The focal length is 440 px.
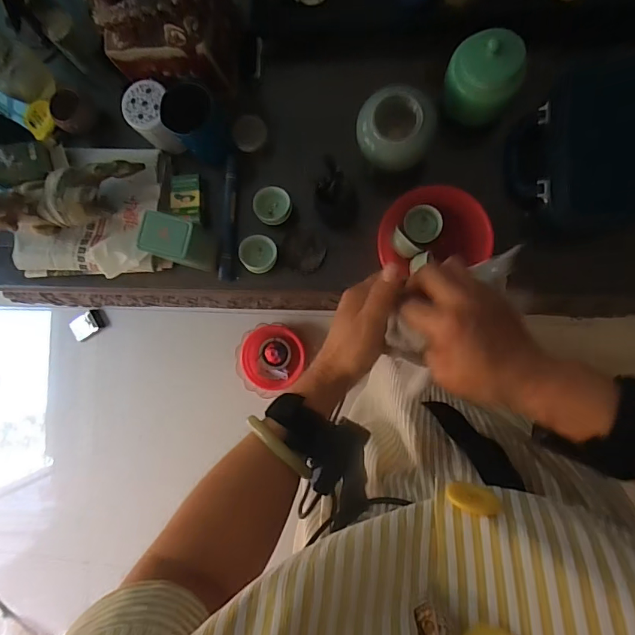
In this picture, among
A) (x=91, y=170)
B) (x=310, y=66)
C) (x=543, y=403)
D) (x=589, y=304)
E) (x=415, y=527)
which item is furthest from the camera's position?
(x=589, y=304)

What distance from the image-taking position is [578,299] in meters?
1.017

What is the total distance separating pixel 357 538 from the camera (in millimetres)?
197

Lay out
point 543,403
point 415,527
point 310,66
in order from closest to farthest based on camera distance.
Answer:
point 415,527, point 543,403, point 310,66

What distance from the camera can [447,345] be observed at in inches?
12.99

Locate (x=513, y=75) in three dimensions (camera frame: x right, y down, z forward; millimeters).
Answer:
(288, -356, 640)

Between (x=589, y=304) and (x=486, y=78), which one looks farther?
(x=589, y=304)

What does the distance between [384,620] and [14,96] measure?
102.3cm

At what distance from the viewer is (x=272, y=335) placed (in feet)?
4.153

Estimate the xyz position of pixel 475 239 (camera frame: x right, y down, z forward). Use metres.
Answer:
(0.255, -0.125, 0.704)

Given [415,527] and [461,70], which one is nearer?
[415,527]

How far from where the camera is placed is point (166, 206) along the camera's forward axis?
80.5 cm

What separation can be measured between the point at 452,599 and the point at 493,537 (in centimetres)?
3.1

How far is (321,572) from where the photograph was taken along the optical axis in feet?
0.601

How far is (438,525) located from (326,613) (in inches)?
2.55

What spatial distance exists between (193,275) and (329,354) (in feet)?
1.746

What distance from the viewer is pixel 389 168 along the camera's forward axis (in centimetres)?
70.4

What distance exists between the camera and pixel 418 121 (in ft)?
2.185

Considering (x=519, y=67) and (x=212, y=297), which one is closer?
(x=519, y=67)

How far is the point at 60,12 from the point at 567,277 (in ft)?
3.729

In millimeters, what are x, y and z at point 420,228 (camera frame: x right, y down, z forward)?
(181, -156, 764)

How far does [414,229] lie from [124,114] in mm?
527

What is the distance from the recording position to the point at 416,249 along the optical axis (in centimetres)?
71.7
